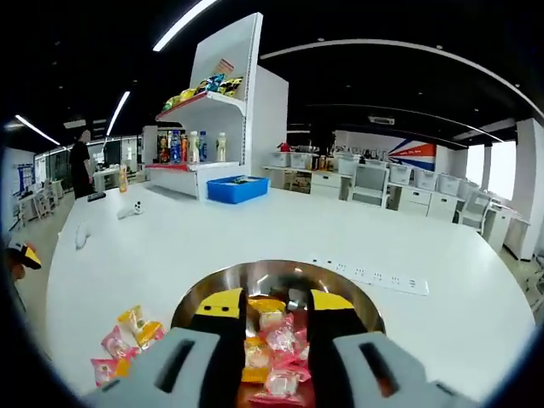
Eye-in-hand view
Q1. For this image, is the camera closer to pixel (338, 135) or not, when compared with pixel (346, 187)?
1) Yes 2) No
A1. 2)

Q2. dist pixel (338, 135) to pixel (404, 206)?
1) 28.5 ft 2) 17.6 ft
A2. 2)

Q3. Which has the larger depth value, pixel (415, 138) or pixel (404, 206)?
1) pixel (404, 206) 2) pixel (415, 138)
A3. 2)

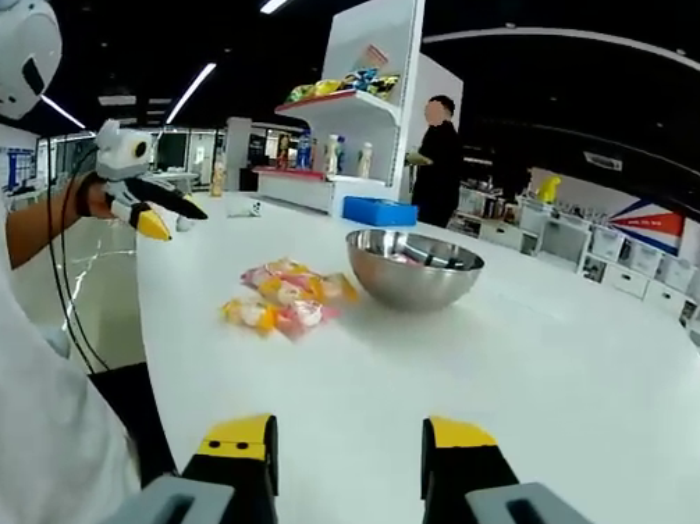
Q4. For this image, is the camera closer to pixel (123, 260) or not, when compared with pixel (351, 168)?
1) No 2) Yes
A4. 1)

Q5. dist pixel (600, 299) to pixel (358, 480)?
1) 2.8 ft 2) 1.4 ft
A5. 1)

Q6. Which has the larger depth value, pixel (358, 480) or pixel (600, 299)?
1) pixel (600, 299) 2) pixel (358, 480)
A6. 1)

